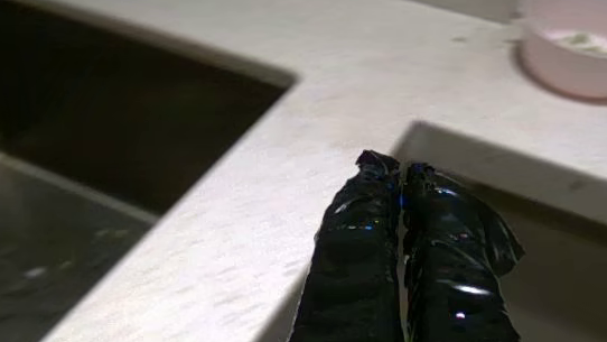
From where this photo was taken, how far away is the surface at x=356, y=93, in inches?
The range from the camera to the surface at x=356, y=93 is 22.7 inches.
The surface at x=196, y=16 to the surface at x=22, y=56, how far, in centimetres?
In the real scene, the surface at x=196, y=16 and the surface at x=22, y=56 are separated by 20.8 centimetres, point to point.
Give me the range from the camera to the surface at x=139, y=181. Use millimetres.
The surface at x=139, y=181 appears at a camera distance of 766 millimetres.
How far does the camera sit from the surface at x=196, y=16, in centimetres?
The range from the camera to the surface at x=196, y=16 is 66.6 centimetres.
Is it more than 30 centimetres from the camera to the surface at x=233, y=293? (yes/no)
Yes
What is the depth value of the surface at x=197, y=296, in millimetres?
The distance between the lens and the surface at x=197, y=296 is 410 millimetres.
